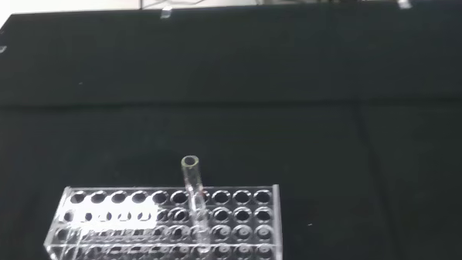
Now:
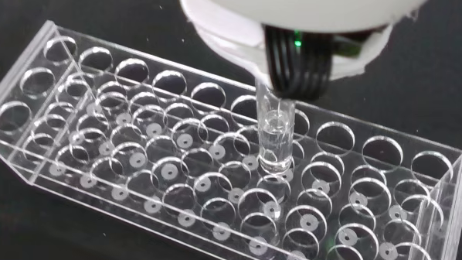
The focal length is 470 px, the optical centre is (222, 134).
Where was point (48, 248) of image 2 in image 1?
out of view
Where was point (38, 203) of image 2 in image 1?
out of view
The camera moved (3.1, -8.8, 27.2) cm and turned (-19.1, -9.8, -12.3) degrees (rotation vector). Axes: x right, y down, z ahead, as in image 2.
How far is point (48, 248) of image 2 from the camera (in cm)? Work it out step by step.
Same point in image 1: out of view, so can't triangulate
Estimated depth: about 29.2 cm
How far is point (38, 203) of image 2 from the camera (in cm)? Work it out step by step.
Same point in image 1: out of view, so can't triangulate
Estimated depth: about 30.6 cm
